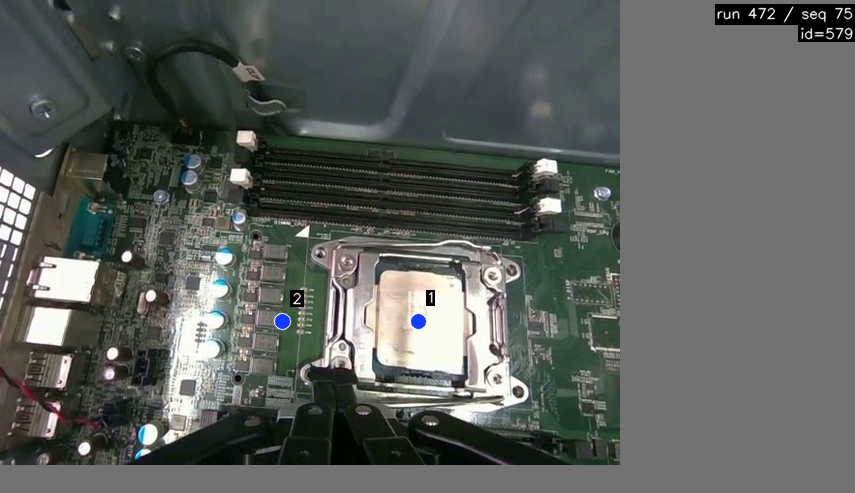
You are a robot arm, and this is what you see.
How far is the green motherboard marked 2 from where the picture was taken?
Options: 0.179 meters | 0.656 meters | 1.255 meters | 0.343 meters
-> 0.179 meters
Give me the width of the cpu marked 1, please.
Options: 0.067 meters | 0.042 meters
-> 0.042 meters
